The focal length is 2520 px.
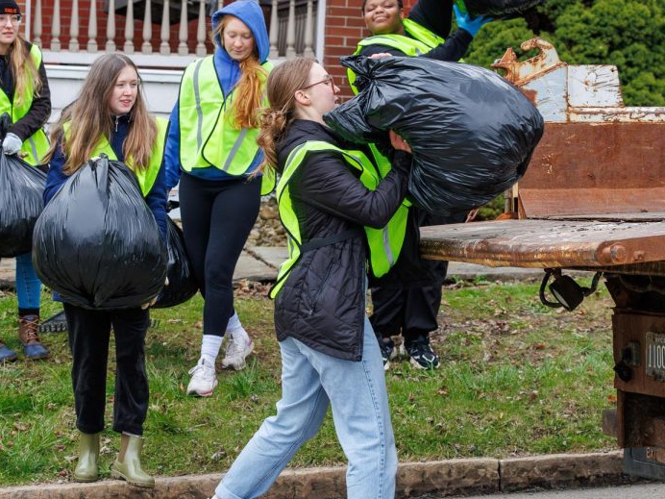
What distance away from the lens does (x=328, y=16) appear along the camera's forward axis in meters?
20.6

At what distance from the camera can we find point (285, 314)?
8270 millimetres

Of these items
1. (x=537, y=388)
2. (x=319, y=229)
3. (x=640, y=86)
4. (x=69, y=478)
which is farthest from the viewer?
(x=640, y=86)

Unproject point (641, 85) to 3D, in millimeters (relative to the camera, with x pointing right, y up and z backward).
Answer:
(2266, 1205, -18486)

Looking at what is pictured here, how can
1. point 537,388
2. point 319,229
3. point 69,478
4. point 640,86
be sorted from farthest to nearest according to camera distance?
point 640,86
point 537,388
point 69,478
point 319,229

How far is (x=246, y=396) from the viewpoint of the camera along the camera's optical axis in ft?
40.3

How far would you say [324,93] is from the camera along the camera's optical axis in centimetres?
845

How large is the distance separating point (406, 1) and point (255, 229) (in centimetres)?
451

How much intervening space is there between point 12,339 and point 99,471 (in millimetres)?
2896

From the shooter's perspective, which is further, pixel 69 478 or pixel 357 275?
pixel 69 478

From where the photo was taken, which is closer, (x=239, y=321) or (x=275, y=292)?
(x=275, y=292)

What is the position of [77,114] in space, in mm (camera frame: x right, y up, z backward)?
(-1102, 581, -10902)

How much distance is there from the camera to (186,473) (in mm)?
10938

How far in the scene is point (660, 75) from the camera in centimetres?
1889

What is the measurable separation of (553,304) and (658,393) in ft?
3.93

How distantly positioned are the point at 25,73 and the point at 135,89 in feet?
7.41

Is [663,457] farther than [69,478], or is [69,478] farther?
[69,478]

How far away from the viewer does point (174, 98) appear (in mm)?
19873

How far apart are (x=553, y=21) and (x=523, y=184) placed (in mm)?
8768

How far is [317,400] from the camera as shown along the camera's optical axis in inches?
341

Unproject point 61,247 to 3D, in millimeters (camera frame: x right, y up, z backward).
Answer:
(-1045, 7, -9753)

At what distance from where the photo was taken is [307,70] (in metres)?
8.50

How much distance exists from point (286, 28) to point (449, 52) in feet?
36.8
